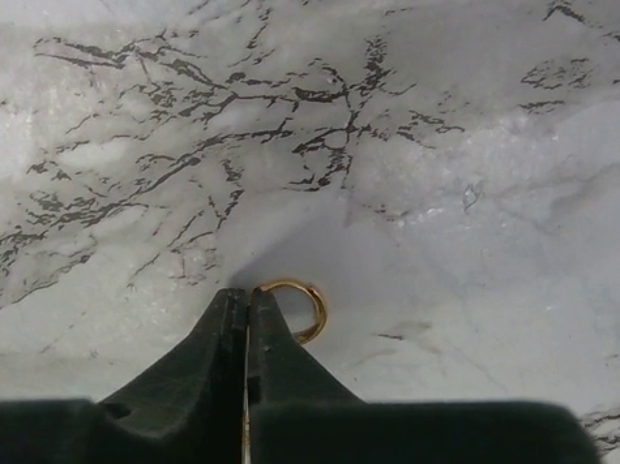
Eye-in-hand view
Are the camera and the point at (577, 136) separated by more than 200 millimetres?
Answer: No
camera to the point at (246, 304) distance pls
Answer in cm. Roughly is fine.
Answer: 14 centimetres
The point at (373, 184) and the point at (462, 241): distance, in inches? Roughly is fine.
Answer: 1 inch
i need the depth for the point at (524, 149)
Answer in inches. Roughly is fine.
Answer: 5 inches
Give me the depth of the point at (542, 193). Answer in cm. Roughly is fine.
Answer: 14 centimetres
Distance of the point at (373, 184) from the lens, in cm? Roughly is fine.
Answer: 14 centimetres
